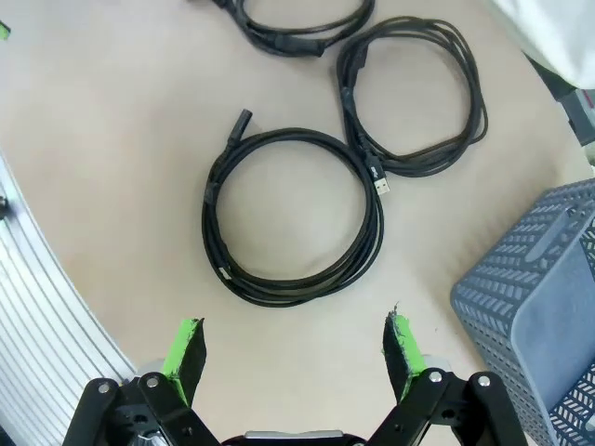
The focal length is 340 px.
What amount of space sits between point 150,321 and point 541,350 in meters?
0.459

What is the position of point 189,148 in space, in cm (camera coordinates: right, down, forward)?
(-10.5, -8.0, 30.8)

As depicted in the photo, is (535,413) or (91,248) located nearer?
(535,413)

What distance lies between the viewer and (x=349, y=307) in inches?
12.45

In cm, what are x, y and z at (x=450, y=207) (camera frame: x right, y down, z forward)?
(15.6, -2.3, 31.8)

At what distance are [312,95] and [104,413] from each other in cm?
30.9

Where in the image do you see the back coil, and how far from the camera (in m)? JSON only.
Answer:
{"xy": [414, 93], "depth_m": 0.315}

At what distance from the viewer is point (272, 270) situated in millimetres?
313

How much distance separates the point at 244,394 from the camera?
31.5 cm

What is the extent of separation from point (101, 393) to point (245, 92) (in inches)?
11.56

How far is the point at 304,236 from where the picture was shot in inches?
12.34

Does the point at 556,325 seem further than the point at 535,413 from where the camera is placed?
Yes

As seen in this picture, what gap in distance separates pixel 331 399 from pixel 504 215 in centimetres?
27.2

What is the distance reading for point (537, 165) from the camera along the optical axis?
322 millimetres

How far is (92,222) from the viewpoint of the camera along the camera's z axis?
1.003 ft

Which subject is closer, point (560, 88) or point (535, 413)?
point (535, 413)

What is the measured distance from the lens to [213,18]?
0.307 meters

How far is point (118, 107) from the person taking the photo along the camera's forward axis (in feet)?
0.999
